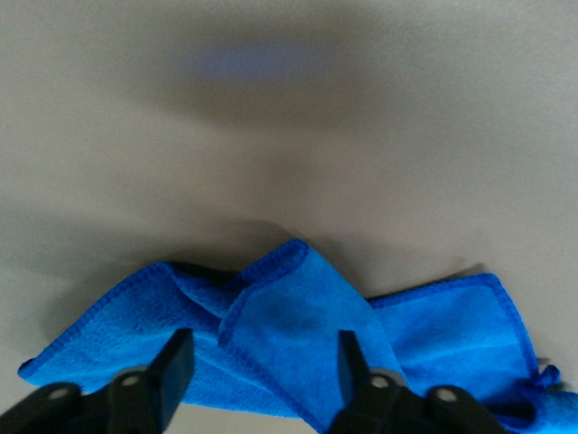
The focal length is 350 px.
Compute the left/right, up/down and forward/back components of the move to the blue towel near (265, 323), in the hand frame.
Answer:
Left: 0.0 centimetres, then up: 1.5 centimetres, then back: 0.9 centimetres.
